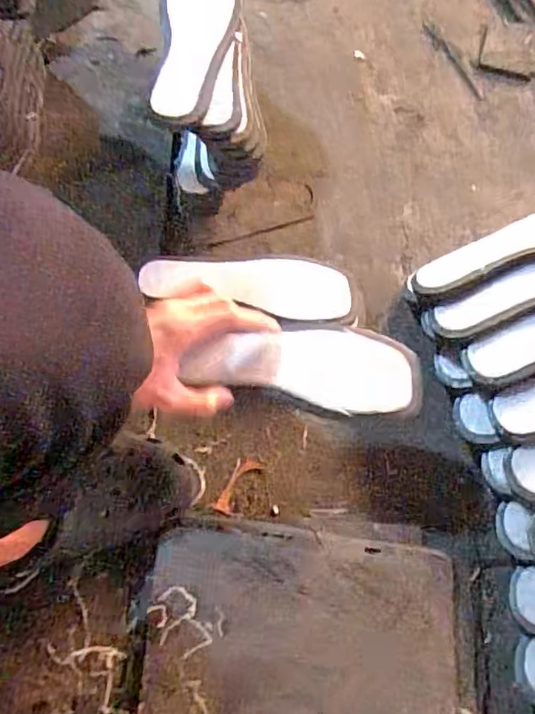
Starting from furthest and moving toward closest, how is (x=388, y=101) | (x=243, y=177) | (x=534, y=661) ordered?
(x=388, y=101) > (x=243, y=177) > (x=534, y=661)

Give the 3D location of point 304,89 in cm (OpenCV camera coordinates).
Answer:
(5.9, -39.8, 87.1)

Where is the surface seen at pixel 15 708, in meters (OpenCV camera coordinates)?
(-0.223, 0.315, 0.528)

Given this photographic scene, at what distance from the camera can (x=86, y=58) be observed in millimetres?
867

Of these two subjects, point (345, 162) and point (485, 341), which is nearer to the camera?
point (485, 341)

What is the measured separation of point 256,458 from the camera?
0.63 metres

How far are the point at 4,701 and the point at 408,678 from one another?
36.4 centimetres

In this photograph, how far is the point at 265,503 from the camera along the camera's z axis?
608mm

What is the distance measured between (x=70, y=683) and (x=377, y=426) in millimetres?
387

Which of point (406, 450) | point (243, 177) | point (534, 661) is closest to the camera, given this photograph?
point (534, 661)

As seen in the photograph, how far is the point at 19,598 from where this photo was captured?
1.818ft

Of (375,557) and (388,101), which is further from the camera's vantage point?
(388,101)

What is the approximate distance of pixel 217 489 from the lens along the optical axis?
2.029 ft

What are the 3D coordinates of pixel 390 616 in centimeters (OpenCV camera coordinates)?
(11.7, 24.5, 53.2)

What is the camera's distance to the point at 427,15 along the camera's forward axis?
2.946 feet

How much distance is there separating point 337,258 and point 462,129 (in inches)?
11.83

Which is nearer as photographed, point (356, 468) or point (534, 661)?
point (534, 661)

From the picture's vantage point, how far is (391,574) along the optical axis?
1.806 ft

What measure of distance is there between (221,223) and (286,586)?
47.7 centimetres

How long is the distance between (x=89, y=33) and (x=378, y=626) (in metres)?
0.88

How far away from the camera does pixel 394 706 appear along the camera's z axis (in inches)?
19.82

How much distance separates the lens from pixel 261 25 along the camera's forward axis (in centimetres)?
92.6

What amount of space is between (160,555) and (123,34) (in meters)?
0.73
